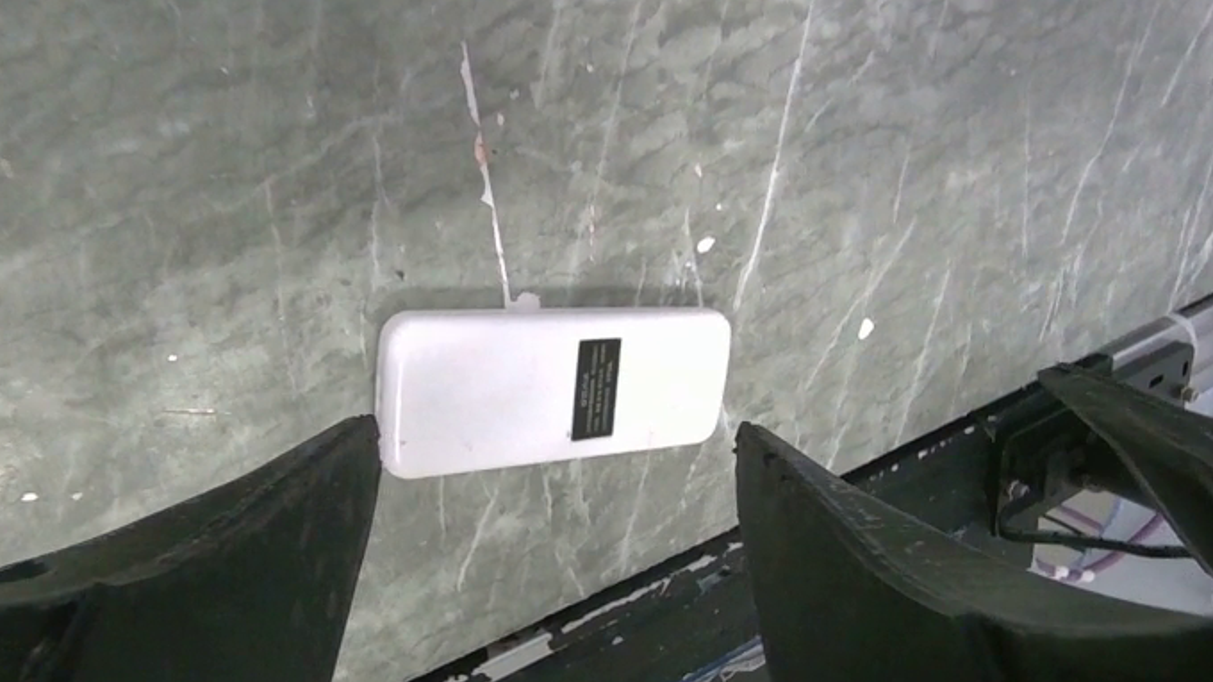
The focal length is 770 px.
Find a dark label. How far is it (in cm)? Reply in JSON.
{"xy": [596, 350], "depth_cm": 26.7}
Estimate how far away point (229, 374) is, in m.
0.228
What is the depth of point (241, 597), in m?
0.092
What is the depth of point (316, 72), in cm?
21.8
